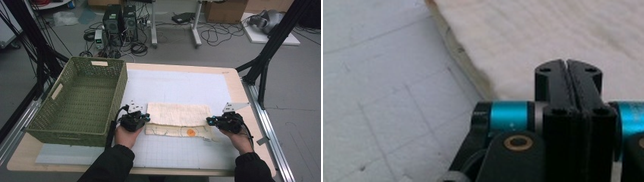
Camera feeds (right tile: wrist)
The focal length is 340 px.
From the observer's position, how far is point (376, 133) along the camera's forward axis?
0.14 metres

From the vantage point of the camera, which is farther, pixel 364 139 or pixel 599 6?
pixel 599 6

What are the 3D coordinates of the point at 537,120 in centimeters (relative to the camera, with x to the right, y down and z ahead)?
(1.3, 0.7, 8.3)

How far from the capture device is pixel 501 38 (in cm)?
16.3

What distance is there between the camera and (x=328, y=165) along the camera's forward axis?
5.26 inches

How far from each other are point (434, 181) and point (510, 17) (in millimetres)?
87

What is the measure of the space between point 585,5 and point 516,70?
0.204 feet

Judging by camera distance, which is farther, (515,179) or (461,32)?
(461,32)

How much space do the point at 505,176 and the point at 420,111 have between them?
0.09 m

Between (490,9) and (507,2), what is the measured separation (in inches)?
0.42

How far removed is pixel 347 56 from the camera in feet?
0.52

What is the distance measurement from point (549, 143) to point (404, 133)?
7.6cm

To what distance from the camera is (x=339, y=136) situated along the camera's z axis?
13.9 centimetres

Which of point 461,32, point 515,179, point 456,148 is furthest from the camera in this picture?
point 461,32

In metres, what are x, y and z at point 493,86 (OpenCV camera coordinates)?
(0.004, -0.002, 0.135)

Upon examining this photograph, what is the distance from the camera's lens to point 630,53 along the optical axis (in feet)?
0.53

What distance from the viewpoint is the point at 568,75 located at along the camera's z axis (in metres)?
0.10

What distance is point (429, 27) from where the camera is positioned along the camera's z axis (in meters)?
0.17

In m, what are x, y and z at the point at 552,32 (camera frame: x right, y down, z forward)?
(0.035, -0.030, 0.166)

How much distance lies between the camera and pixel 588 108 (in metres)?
0.08

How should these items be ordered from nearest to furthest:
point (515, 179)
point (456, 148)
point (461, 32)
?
point (515, 179) → point (456, 148) → point (461, 32)

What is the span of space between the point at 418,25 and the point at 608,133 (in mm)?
119
